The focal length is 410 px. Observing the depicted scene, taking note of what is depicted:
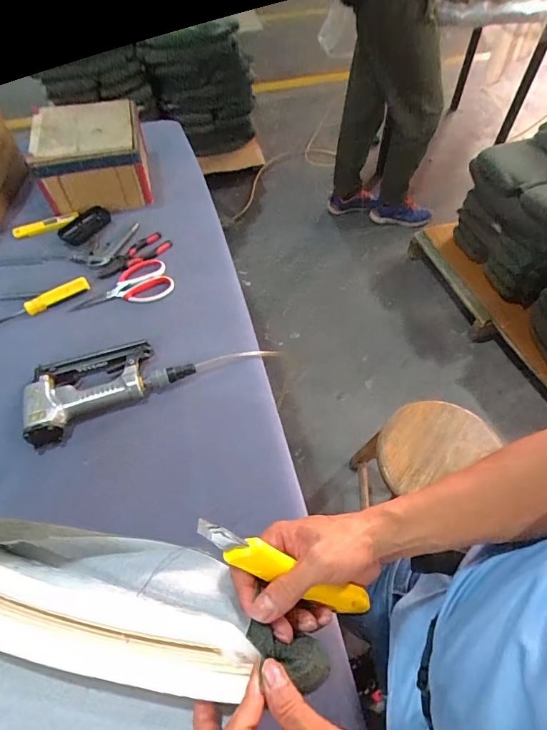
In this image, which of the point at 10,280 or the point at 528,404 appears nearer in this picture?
the point at 10,280

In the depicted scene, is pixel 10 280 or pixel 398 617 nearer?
pixel 398 617

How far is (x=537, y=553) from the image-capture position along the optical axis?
32.3cm

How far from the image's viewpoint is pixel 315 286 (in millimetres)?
1804

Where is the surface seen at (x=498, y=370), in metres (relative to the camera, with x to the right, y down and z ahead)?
(0.853, 0.020, 1.561)

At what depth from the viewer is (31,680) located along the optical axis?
1.004 feet

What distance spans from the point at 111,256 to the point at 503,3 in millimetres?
1444

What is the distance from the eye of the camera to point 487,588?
33.2 centimetres

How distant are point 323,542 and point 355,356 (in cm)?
132.3

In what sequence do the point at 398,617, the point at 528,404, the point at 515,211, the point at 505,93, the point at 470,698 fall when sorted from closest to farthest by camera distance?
the point at 470,698
the point at 398,617
the point at 515,211
the point at 528,404
the point at 505,93

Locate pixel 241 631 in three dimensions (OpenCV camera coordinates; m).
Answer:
(-0.024, 0.197, 0.304)

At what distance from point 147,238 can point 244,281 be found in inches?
38.63

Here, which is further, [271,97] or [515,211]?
[271,97]

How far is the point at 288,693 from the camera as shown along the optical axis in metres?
0.276

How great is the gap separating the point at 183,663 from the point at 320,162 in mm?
2533

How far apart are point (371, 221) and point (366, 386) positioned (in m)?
0.886

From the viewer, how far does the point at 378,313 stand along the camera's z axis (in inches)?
66.21

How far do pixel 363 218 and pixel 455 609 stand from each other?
6.159 feet

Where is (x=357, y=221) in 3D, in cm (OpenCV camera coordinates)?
(40.1, -68.5, 196.5)

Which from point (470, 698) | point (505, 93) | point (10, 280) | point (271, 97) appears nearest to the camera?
point (470, 698)

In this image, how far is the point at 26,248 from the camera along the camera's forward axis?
834mm

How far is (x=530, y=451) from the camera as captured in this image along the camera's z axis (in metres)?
0.346

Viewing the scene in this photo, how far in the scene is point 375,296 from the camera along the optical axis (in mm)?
1740
